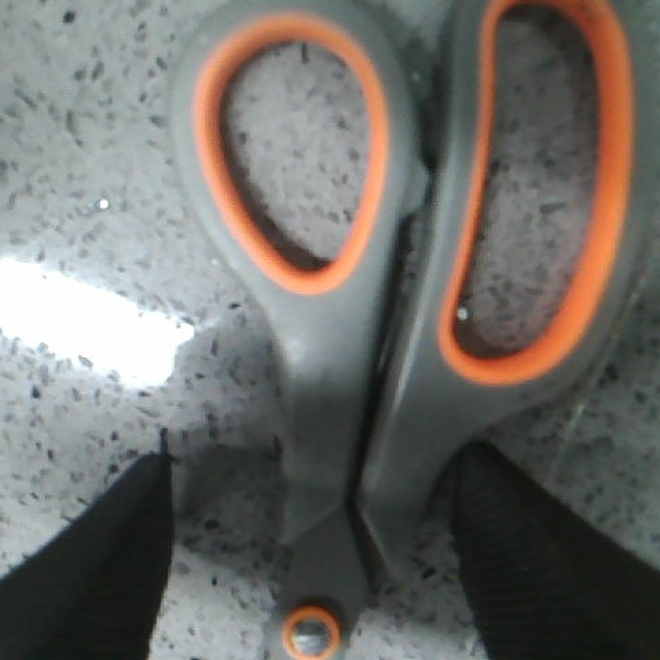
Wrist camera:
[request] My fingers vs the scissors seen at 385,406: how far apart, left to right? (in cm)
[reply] Looks like 1.1 centimeters right.
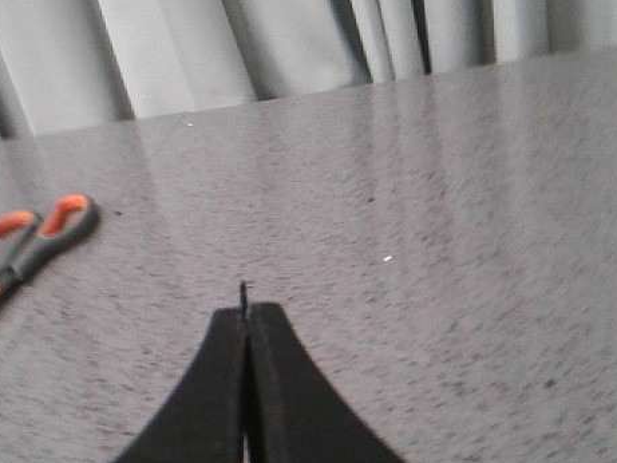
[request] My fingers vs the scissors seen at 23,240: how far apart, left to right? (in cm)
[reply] Looks like 14.2 centimeters left.
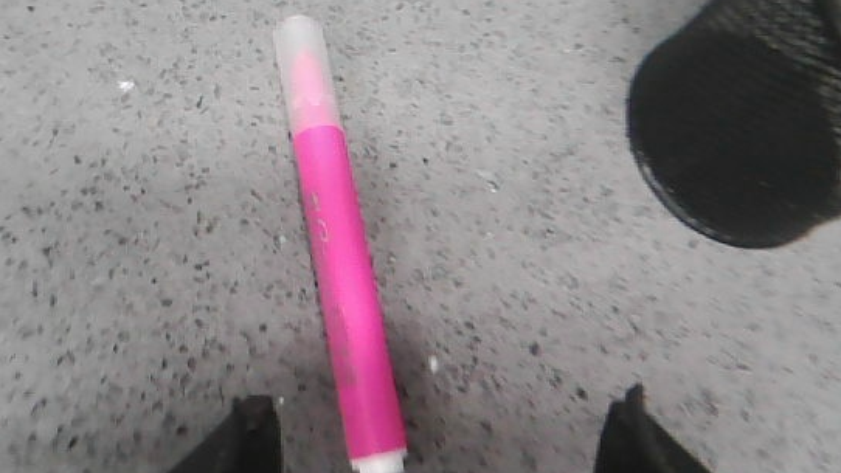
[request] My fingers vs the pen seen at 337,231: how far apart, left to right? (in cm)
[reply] Looks like 2.8 centimeters left.
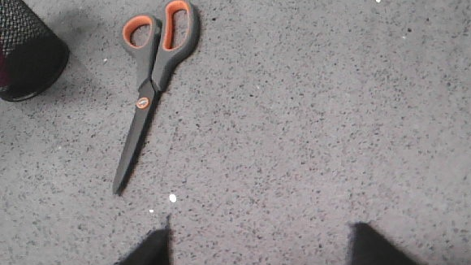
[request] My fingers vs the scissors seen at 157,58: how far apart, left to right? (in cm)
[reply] Looks like 9.0 centimeters left.
